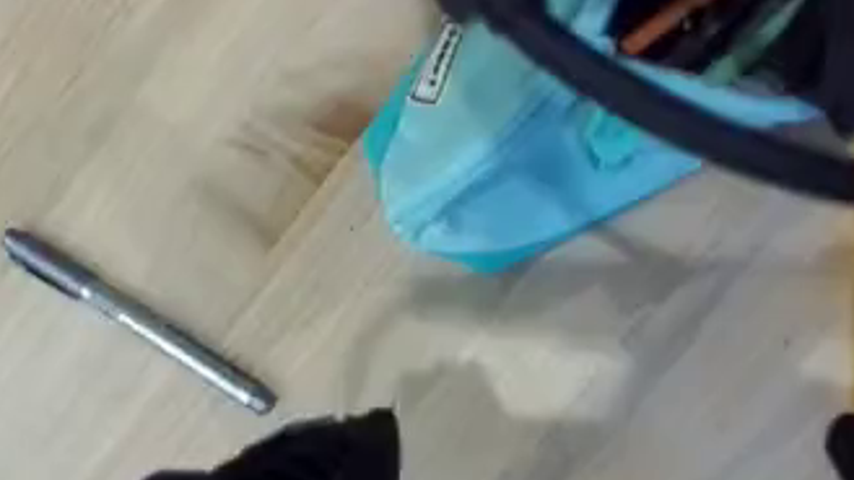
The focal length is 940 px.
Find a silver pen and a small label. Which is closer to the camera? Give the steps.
Silver pen: at (32, 252), depth ≈ 41.6 cm
Small label: at (437, 71), depth ≈ 34.2 cm
Compare the depths: 34.2 < 41.6
Answer: small label
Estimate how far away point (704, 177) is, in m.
0.37
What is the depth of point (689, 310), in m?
0.38
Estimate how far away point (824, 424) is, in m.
0.37
